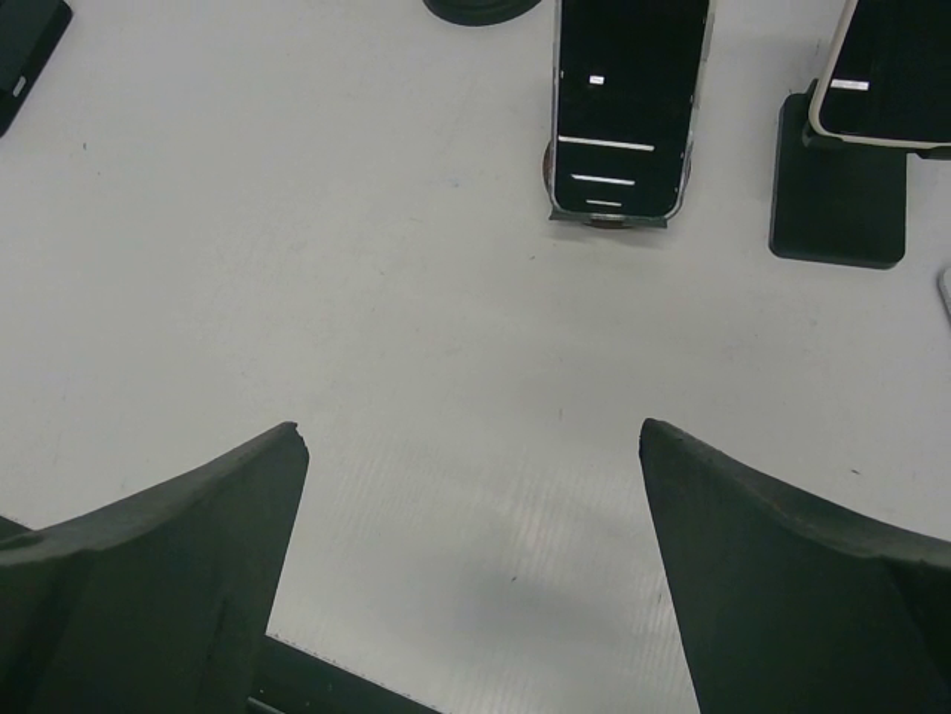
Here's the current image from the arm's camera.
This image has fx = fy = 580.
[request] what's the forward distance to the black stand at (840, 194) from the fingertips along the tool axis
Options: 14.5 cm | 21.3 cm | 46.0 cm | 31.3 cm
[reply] 21.3 cm
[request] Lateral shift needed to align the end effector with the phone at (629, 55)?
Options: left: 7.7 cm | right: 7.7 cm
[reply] right: 7.7 cm
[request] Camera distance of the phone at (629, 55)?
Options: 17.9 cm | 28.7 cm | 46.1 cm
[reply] 28.7 cm
